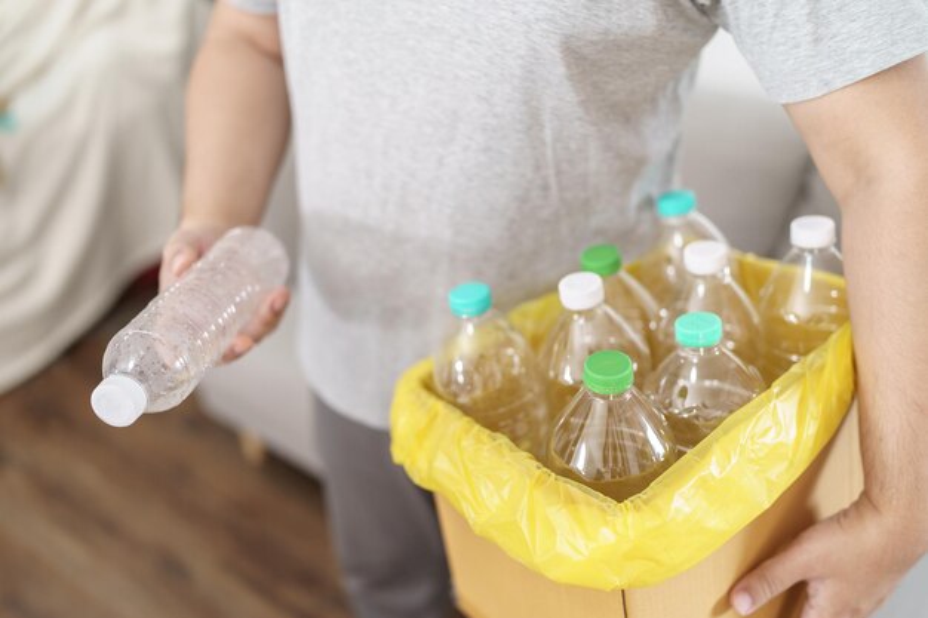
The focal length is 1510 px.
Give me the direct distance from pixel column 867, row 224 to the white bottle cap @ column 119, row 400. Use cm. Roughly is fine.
43
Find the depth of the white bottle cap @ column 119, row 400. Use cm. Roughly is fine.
85
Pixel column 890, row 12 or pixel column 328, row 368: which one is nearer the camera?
pixel column 890, row 12
